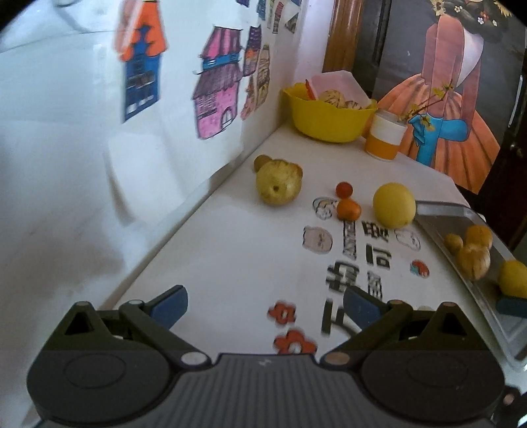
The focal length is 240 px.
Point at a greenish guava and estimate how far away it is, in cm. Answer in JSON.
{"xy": [278, 183], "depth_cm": 25.3}
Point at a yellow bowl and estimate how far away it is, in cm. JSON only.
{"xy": [329, 121], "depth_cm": 44.1}
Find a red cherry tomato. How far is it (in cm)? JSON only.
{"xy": [344, 189], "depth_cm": 31.9}
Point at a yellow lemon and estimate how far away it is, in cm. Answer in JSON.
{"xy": [393, 205], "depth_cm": 26.4}
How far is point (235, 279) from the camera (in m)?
0.197
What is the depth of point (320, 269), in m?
0.220
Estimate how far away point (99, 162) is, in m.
0.115
